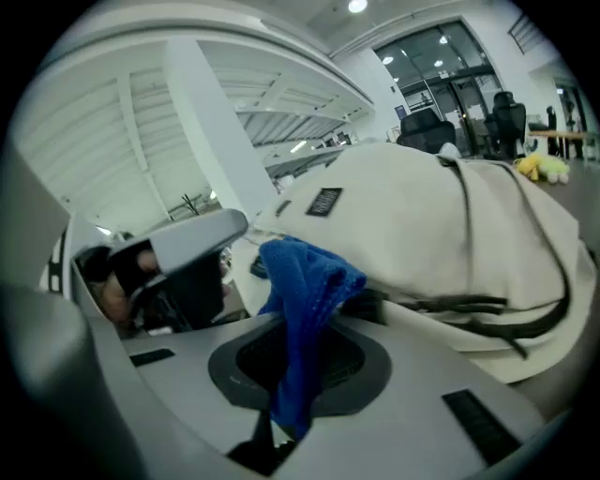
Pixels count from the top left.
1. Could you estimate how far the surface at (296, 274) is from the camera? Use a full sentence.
Looking through the camera, the surface at (296, 274) is about 94 millimeters away.
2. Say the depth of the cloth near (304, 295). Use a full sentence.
Looking through the camera, the cloth near (304, 295) is about 87 millimeters away.
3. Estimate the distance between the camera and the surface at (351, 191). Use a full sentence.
The camera is separated from the surface at (351, 191) by 143 millimeters.
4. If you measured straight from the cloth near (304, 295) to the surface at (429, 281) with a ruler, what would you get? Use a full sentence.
Going straight from the cloth near (304, 295) to the surface at (429, 281) covers 91 millimeters.
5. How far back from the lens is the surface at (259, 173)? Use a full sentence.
In camera coordinates, the surface at (259, 173) has a depth of 640 millimeters.
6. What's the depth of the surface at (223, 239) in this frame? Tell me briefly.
The surface at (223, 239) sits 99 millimeters from the camera.
